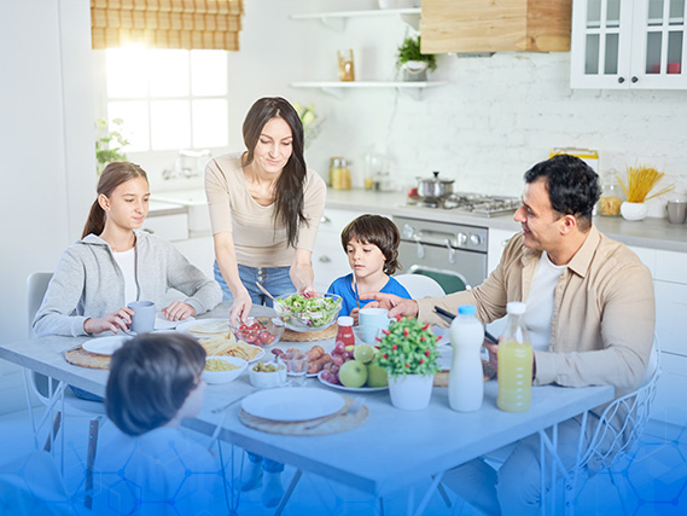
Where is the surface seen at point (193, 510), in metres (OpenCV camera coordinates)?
(-0.30, 0.51, 1.85)

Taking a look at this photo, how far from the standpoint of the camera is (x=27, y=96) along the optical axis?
378cm

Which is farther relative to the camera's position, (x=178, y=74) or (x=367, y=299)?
(x=178, y=74)

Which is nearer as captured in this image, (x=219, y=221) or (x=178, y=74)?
(x=219, y=221)

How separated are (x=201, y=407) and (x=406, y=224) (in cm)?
285

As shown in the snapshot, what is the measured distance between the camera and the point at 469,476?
7.66ft

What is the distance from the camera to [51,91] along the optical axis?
12.7ft

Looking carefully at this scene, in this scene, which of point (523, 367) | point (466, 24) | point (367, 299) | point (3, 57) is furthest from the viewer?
point (466, 24)

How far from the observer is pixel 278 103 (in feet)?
9.45

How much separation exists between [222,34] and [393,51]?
0.97 meters

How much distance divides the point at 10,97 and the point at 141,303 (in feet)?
5.76

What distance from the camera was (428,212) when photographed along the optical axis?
4487mm

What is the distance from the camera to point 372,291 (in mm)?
2900

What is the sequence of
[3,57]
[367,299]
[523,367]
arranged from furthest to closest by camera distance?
1. [3,57]
2. [367,299]
3. [523,367]

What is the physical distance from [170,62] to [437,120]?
154cm

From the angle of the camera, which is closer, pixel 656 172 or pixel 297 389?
pixel 297 389

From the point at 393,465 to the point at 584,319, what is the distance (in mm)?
867

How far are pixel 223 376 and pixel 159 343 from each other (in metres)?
0.41

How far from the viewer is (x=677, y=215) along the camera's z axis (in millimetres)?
4138

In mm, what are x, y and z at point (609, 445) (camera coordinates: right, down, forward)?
(660, 465, 2285)

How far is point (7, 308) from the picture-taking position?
3858 millimetres

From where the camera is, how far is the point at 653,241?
3.74 meters

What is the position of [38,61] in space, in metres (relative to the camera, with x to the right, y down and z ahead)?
(-1.27, -0.82, 3.80)
